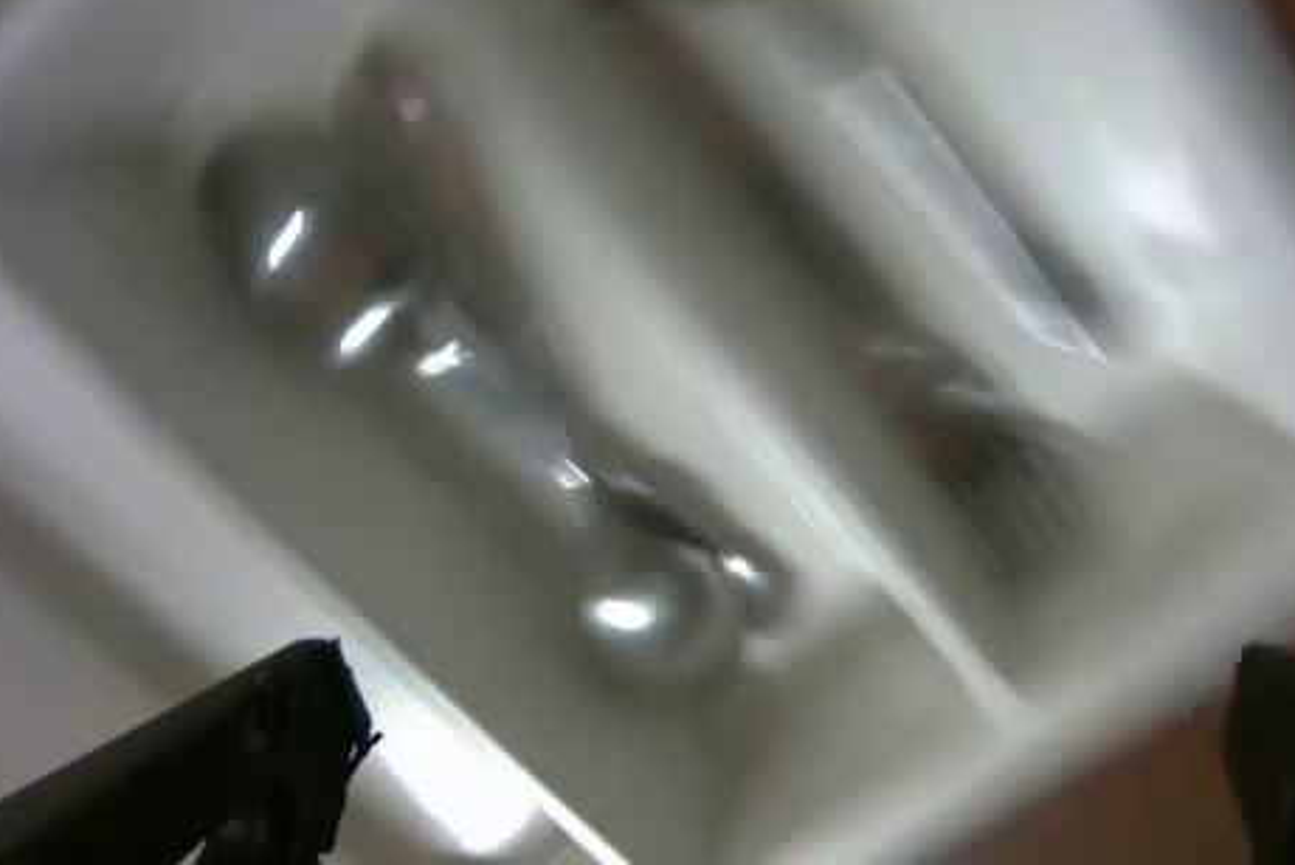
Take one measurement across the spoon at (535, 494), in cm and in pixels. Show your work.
Physical span: about 19.8 cm
Opposite edges: (220, 145), (710, 689)
Apparent span = sqrt((710 - 220)^2 + (689 - 145)^2) = 732 px
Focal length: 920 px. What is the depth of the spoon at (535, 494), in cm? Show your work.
Depth = focal length * physical span / apparent span = 920 * 19.8 / 732 = 24.9 cm
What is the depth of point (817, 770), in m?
0.246
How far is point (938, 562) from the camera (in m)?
0.244
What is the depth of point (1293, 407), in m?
0.223
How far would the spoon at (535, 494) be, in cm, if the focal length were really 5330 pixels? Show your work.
Depth = focal length * physical span / apparent span = 5330 * 19.8 / 732 = 144.2 cm
